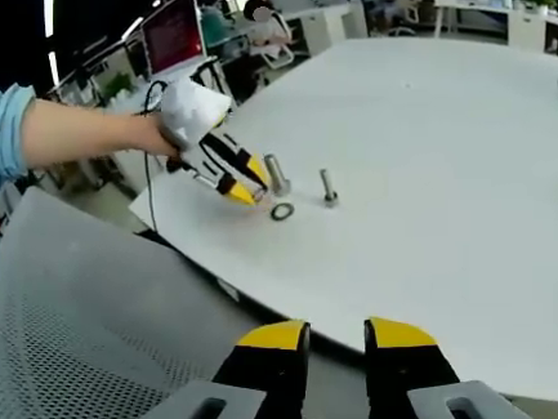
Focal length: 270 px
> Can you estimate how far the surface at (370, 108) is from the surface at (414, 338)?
Roughly 54.9 cm.
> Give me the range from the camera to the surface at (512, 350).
Roughly 15.9 cm.
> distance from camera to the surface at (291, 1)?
Roughly 450.3 cm.
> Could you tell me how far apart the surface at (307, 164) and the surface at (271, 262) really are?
Roughly 19.9 cm.
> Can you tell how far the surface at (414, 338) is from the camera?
Roughly 8.3 cm.
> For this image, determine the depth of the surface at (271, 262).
Roughly 34.8 cm.
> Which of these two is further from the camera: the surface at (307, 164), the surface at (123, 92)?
The surface at (123, 92).
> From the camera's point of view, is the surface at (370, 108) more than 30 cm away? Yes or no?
Yes.
